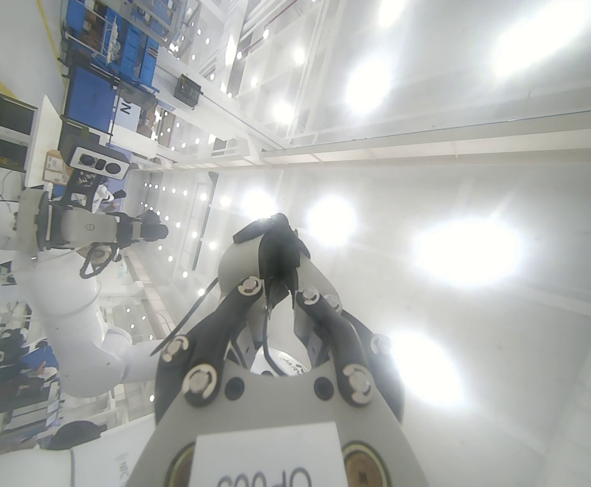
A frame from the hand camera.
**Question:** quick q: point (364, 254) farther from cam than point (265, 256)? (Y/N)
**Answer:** Y

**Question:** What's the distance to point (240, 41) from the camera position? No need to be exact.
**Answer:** 5.5 m

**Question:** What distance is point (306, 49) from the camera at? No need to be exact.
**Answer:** 5.1 m

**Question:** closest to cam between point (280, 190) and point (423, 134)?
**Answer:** Point (423, 134)

